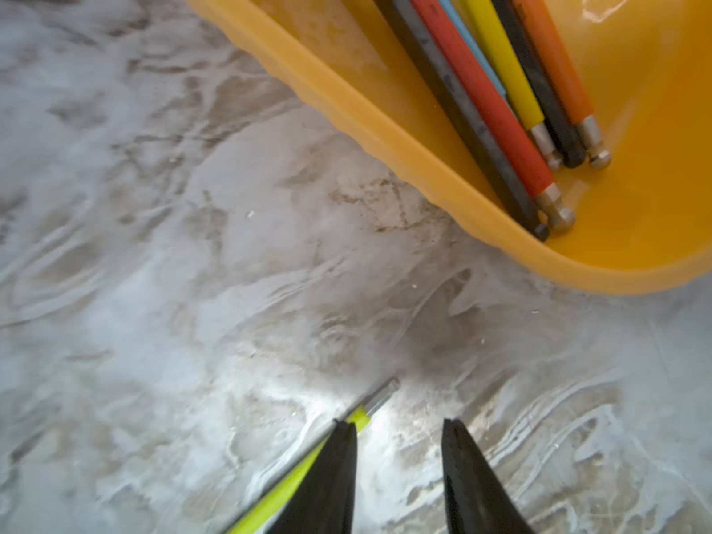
Question: Q: Based on the wrist camera image, which vertical direction must the end effector shift to point directly at the yellow pen at <494, 43>?
Answer: up

Question: Is the yellow pen at <494, 43> positioned to the left or right of the gripper in this frame?
Answer: right

Question: tcp to the yellow pen at <494, 43> along the approach axis, how far
I need it in m. No need to be exact. Just the number.
Answer: 0.08

